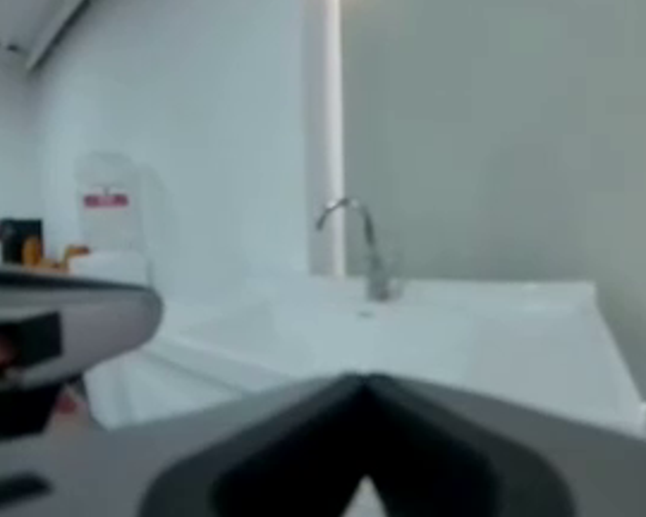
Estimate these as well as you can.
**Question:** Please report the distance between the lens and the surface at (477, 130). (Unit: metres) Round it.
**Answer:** 0.87 metres

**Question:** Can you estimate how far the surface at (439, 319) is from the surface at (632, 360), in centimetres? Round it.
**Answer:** 55 centimetres

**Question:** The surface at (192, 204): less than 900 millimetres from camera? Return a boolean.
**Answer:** false

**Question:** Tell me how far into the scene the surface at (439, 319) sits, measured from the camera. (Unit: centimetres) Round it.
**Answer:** 72 centimetres

